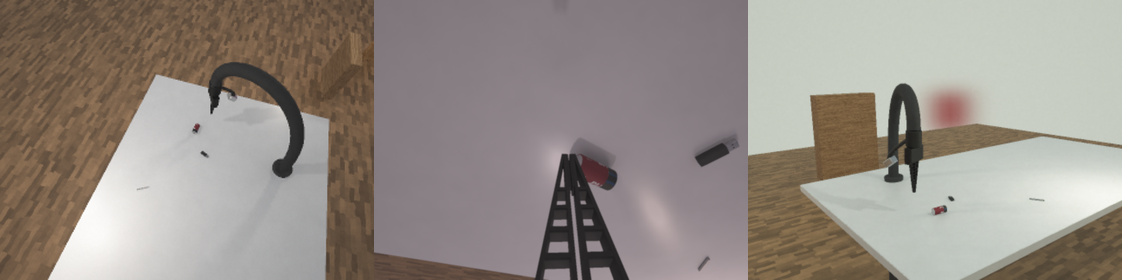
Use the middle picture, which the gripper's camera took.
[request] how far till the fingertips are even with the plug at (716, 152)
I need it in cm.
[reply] It's 7.1 centimetres.
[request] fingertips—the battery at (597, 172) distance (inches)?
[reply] roughly 3.9 inches
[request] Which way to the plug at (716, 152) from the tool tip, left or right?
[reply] right
